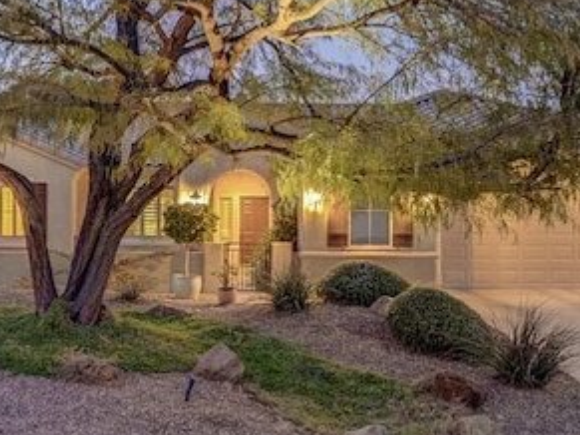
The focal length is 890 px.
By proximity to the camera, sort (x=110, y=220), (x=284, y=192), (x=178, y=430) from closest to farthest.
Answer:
(x=178, y=430)
(x=284, y=192)
(x=110, y=220)

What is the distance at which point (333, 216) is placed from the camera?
20.1 m

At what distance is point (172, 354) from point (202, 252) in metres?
9.54

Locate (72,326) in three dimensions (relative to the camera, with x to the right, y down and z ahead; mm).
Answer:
(-2622, 1310, 10629)

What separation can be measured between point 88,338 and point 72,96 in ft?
9.34

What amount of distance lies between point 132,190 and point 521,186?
4.81 m

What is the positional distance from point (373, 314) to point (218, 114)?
7.05m

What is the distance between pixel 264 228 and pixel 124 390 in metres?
15.6

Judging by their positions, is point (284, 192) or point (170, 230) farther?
point (170, 230)

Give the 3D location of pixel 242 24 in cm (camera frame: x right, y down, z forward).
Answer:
(-53, -213, 978)

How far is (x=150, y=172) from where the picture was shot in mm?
11474

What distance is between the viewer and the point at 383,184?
8816mm

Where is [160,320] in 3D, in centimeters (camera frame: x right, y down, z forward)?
(-193, 152, 1316)

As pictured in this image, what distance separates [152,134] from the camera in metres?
8.98

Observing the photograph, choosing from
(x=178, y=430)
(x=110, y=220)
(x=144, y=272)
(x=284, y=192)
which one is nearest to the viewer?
(x=178, y=430)

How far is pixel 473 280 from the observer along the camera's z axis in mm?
20202

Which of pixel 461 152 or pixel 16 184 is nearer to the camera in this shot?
pixel 461 152

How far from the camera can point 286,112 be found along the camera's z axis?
10175mm

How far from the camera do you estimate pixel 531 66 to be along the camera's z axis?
796cm

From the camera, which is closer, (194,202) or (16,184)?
(16,184)

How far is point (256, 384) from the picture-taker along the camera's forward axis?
9586 mm

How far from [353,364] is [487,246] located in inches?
387

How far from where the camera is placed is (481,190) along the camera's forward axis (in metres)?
8.77
